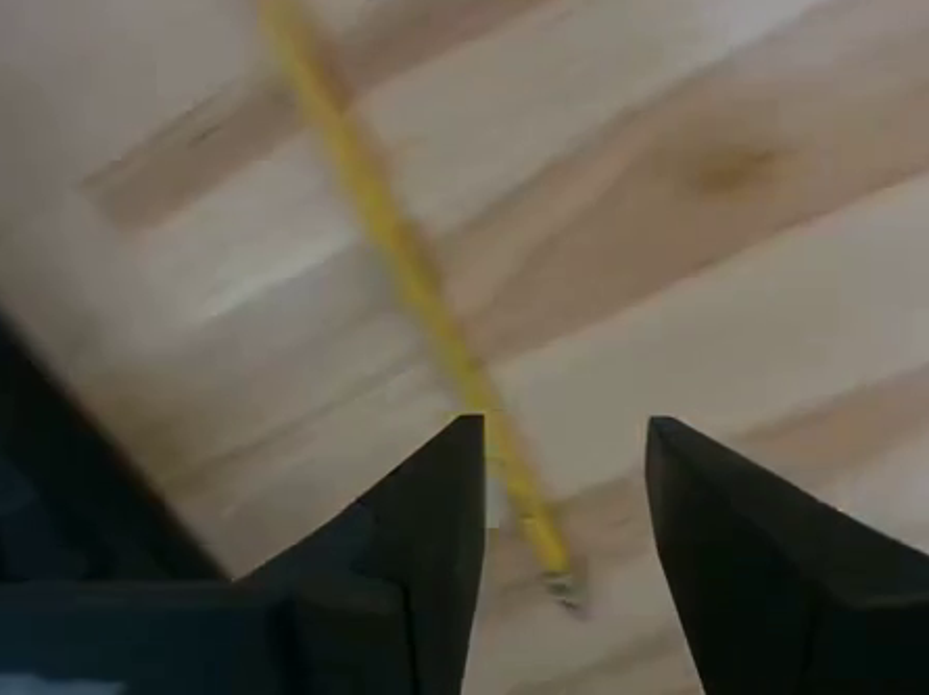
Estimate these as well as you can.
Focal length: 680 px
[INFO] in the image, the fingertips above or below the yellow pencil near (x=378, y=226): below
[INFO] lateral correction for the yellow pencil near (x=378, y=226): left
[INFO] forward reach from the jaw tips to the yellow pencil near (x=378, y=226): 7.1cm
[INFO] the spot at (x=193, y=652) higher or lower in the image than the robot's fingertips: lower
